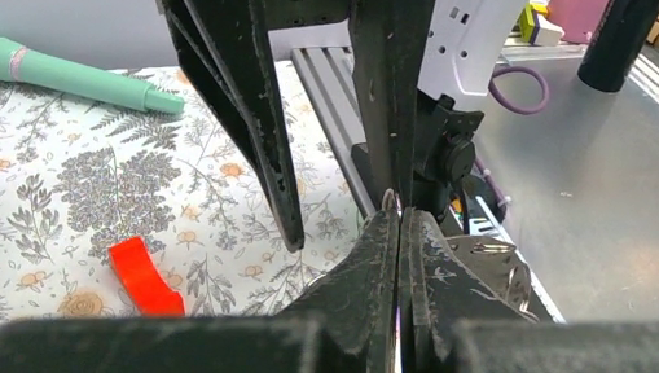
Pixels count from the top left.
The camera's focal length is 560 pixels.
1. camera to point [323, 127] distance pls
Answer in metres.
The depth is 0.645 metres.
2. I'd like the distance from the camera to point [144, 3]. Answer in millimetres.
671 millimetres or so.
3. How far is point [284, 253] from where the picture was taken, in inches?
Roughly 20.1 inches.
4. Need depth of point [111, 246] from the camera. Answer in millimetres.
Depth: 474 millimetres.
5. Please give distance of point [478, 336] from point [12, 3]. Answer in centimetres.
Estimated: 72.2 centimetres.
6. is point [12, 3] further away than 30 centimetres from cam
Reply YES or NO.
YES
